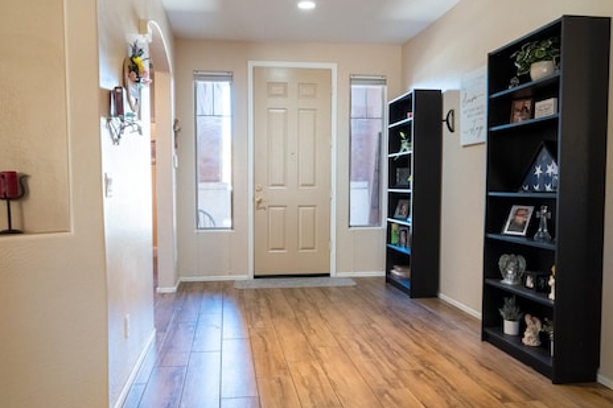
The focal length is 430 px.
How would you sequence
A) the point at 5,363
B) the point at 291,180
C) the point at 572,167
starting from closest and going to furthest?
1. the point at 5,363
2. the point at 572,167
3. the point at 291,180

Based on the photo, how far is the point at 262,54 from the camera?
15.3ft

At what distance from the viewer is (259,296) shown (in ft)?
13.3

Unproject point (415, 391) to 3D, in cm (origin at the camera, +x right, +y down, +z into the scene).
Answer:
(56, 97, 218)

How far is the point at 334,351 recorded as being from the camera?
270 centimetres

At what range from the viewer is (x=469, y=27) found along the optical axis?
3.53 metres

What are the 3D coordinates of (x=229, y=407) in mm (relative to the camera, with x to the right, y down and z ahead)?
(-368, 969, 1999)

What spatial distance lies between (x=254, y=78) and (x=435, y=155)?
2.11 meters

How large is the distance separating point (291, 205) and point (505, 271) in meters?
2.52

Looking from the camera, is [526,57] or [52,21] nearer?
[52,21]

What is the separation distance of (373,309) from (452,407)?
5.35 ft

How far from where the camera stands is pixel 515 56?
275 centimetres

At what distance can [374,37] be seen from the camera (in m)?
4.60

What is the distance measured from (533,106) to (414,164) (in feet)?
4.41

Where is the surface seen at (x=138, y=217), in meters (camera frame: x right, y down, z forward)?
(-1.00, 0.08, 2.51)

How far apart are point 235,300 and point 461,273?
2022 millimetres

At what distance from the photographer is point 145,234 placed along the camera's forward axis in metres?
2.76

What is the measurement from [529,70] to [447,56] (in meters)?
1.40

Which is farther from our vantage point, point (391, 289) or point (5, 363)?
point (391, 289)

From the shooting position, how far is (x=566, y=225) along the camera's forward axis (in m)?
2.24

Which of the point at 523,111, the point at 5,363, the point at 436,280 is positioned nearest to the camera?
the point at 5,363

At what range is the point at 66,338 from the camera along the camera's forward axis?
169cm
